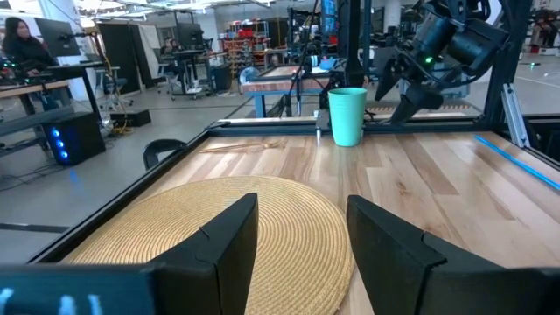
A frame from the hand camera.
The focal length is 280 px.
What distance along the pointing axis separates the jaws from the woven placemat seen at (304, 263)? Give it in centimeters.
16.8

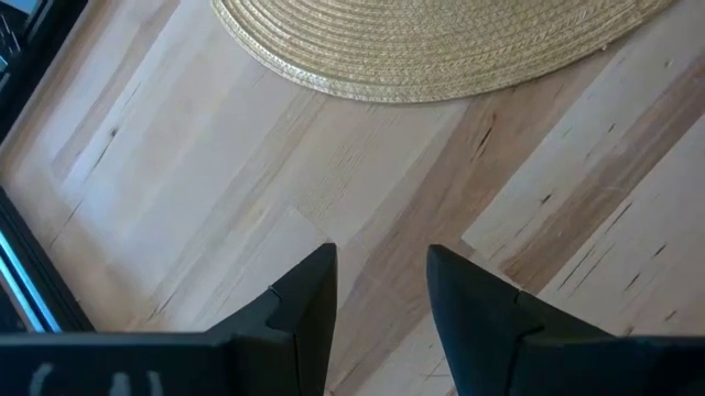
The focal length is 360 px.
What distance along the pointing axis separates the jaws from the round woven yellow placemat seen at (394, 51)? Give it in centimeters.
12.3

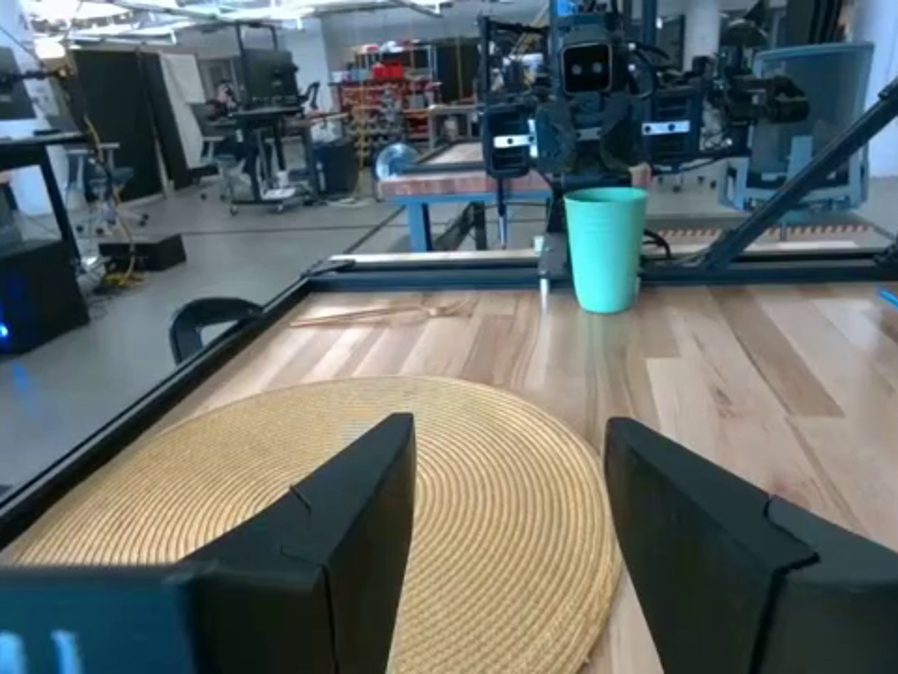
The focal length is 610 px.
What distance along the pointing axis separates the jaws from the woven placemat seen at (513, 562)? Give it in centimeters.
16.8

